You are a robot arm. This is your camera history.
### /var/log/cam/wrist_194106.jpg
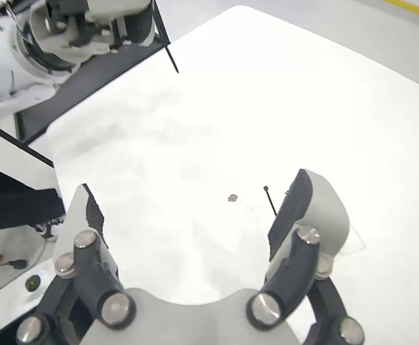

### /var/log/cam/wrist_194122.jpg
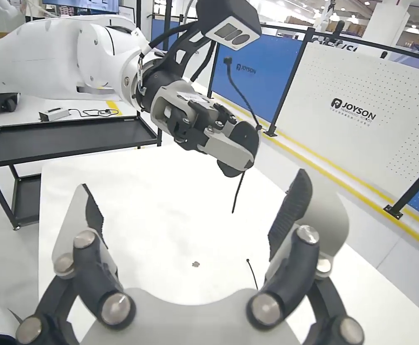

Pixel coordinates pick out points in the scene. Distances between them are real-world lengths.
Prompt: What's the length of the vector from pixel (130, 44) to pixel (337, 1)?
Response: ~7093 millimeters

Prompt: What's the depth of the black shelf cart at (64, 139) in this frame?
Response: That's 829 millimeters.

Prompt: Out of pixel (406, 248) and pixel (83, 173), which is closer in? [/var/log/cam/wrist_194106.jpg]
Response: Pixel (406, 248), it seems.

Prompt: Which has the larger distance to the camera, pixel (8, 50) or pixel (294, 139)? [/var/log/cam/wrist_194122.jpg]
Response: Pixel (294, 139) is more distant.

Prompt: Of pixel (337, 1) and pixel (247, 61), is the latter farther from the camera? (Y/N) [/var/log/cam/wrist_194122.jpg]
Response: N.

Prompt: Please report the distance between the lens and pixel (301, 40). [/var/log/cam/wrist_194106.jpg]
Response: Roughly 397 millimeters from the viewpoint.

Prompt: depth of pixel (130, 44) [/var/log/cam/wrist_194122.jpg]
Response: 256 millimeters from the camera.

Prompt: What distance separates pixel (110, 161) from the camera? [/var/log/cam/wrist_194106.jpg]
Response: 355 millimeters from the camera.

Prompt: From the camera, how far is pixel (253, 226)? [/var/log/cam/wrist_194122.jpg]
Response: About 465 millimeters from the camera.

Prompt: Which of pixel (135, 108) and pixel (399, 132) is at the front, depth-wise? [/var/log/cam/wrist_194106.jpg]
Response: Closer: pixel (399, 132)

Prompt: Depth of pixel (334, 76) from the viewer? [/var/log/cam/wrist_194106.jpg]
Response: Estimated at 342 millimeters.

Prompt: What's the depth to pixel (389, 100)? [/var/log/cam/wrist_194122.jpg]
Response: Depth: 1305 millimeters.

